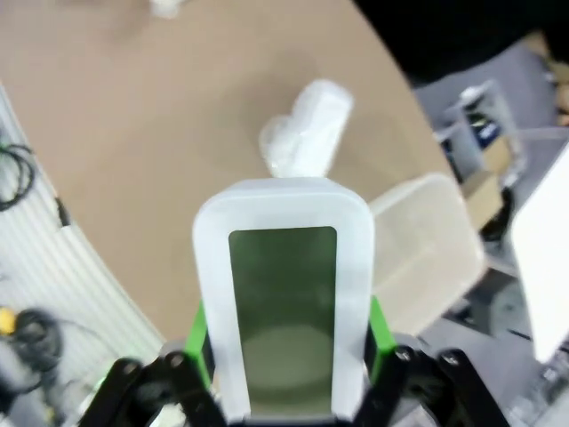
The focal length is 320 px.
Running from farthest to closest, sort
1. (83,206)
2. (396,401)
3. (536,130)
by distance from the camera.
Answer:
(536,130) → (83,206) → (396,401)

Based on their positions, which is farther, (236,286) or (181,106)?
(181,106)

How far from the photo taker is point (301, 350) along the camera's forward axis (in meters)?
0.121

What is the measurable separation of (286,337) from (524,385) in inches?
124.84

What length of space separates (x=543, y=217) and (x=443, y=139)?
87.6 cm

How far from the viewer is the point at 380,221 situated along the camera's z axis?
1.784 feet

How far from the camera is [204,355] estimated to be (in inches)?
4.33

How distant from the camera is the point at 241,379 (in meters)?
0.124

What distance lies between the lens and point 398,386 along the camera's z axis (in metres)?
0.084

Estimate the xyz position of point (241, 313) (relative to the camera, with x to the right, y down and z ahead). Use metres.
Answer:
(-0.016, 0.034, 0.116)

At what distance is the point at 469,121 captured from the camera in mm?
1498

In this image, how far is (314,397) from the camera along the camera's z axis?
0.126 m

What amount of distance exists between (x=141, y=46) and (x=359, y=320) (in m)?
0.512

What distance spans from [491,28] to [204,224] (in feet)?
1.898

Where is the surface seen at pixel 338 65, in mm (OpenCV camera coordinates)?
(88, -256, 490)

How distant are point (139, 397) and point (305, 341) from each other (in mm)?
65

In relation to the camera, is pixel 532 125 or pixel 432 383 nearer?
pixel 432 383

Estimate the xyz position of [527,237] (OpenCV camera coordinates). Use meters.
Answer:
(0.583, 0.041, 0.626)

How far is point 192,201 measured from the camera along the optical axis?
19.05 inches

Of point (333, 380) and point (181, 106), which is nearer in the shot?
point (333, 380)

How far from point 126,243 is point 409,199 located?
0.483 metres

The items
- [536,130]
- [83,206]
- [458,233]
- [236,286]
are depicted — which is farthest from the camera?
[536,130]

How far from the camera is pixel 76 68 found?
1.356 feet
